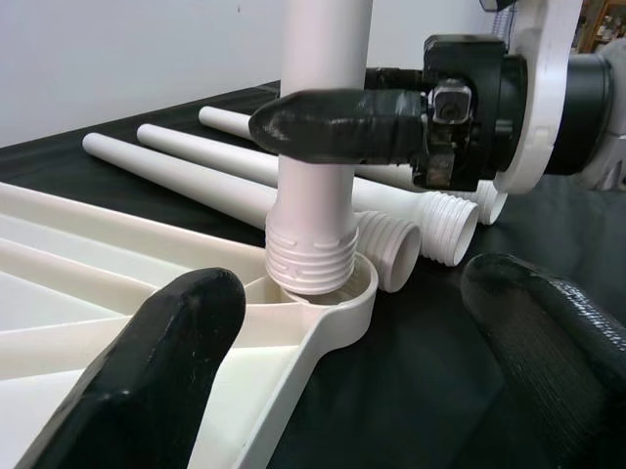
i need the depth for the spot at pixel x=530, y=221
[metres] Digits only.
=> 0.346
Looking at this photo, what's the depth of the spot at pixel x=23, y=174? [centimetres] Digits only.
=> 42.0
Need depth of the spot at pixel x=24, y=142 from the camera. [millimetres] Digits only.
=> 517
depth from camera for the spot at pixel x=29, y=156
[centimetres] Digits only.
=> 46.8
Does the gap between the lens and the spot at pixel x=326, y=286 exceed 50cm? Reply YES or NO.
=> NO
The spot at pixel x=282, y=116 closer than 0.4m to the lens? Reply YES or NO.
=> YES
